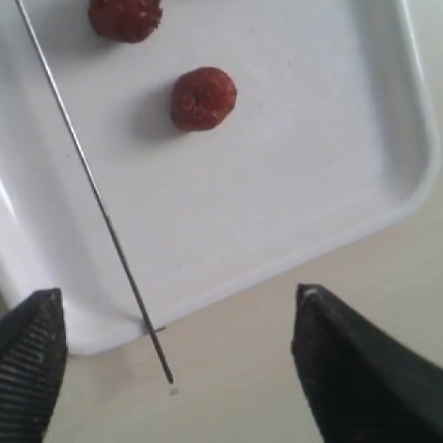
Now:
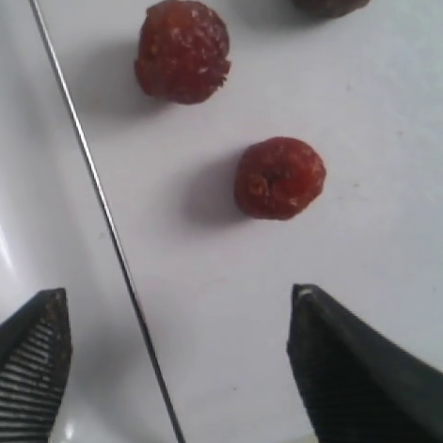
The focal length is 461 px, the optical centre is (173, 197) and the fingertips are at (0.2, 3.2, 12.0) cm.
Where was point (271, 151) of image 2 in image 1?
[196, 77]
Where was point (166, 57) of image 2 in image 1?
[115, 4]
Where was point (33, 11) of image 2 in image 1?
out of view
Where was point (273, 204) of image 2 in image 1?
[200, 116]
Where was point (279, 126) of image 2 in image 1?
[202, 59]
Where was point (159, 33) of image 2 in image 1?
out of view
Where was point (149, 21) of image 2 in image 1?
out of view
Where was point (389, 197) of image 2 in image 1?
[284, 111]
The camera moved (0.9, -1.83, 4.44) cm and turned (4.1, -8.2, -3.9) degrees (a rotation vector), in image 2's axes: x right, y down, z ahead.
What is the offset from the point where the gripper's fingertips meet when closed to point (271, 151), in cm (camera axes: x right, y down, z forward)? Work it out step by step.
In image 1: (196, 77)
Lens distortion: small
Without the rotation = (196, 77) rotated by (-4.1, 8.2, 3.9) degrees = (269, 114)
Parallax in y = 114 - 151 = -37 px
Pixels from centre = 114 - 197 = -83 px
Depth = (focal length * move down - pixels from centre * move ahead) / parallax = (461 * (-1.83) - (-83) * 4.44) / (-37) = (-843.63 - (-368.52)) / (-37) = -475.11 / (-37) = 12.8 cm
Right of the camera = (x - centre x) * depth / focal length = (271 - 173) * 12.8 / 461 = 2.7 cm
Down from the camera = (y - centre y) * depth / focal length = (151 - 197) * 12.8 / 461 = -1.3 cm
From the fingertips = (right, down, depth) - fingertips = (2.7, -1.3, 12.8) - (0.2, 3.2, 12.0) = (2.5, -4.5, 0.8) cm
Between the fingers? no
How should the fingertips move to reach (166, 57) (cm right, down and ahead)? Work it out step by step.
In image 1: (115, 4)
Lens distortion: small
Without the rotation = (115, 4) rotated by (-4.1, 8.2, 3.9) degrees = (194, 42)
Parallax in x = 194 - 166 = 28 px
Pixels from centre = 194 - 173 = 21 px
Depth = (focal length * move right - pixels from centre * move ahead) / parallax = (461 * 0.9 - 21 * 4.44) / 28 = (414.9 - 93.24) / 28 = 321.66 / 28 = 11.5 cm
Right of the camera = (x - centre x) * depth / focal length = (166 - 173) * 11.5 / 461 = -0.2 cm
Down from the camera = (y - centre y) * depth / focal length = (57 - 197) * 11.5 / 461 = -3.5 cm
From the fingertips = (right, down, depth) - fingertips = (-0.2, -3.5, 11.5) - (0.2, 3.2, 12.0) = (-0.4, -6.7, -0.5) cm
Between the fingers? no
